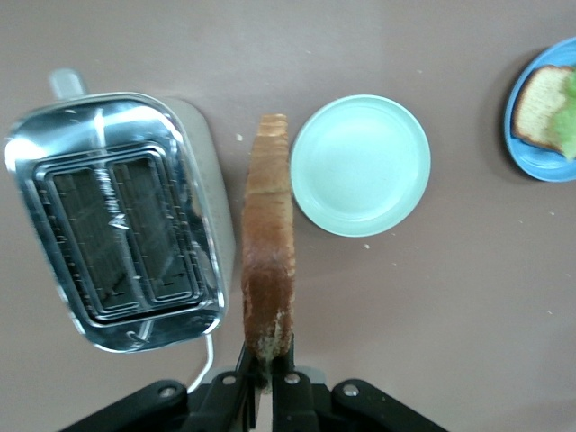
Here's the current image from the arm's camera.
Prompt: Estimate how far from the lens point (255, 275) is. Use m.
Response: 0.123

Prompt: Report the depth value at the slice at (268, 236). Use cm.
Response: 12.5

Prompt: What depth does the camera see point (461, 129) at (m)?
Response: 0.509

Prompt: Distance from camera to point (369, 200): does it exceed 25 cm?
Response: yes

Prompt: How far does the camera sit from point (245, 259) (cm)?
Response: 12.6

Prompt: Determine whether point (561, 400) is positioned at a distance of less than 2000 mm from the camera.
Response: yes

